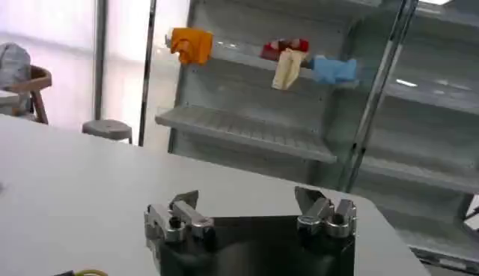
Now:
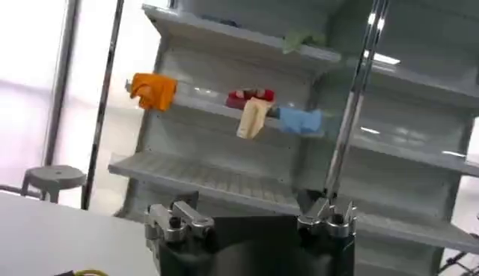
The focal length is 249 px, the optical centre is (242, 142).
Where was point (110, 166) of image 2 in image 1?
[156, 118]
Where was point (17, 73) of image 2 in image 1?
[62, 34]
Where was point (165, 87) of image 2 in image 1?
[202, 41]
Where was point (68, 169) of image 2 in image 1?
[116, 123]
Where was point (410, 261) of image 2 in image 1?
[436, 208]
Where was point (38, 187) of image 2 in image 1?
hidden
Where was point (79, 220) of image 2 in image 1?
[150, 156]
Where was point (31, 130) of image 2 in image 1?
[80, 87]
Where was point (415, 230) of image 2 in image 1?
[445, 178]
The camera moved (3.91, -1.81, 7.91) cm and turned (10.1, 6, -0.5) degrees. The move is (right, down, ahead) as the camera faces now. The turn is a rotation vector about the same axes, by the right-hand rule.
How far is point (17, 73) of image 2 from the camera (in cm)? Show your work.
Same point in image 1: (62, 34)
Lens distortion: small
Corrected for the turn = (62, 34) rotated by (-10.1, -6, 0.5) degrees = (33, 75)
Disparity in x = 33 − 17 = 16 px
Pixels from centre = 33 − 242 = -209 px
Depth = (focal length × move right − pixels from centre × move ahead) / disparity = (249 × 3.91 − (-209) × 7.91) / 16 = (973.59 − (-1653.19)) / 16 = 2626.78 / 16 = 164.2 cm
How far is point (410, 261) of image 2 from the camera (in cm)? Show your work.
Same point in image 1: (436, 208)
Lens distortion: small
Corrected for the turn = (436, 208) rotated by (-10.1, -6, 0.5) degrees = (407, 252)
Disparity in y = 252 − 261 = -9 px, too small to triangulate
Estimated depth ≈ 144.3 cm
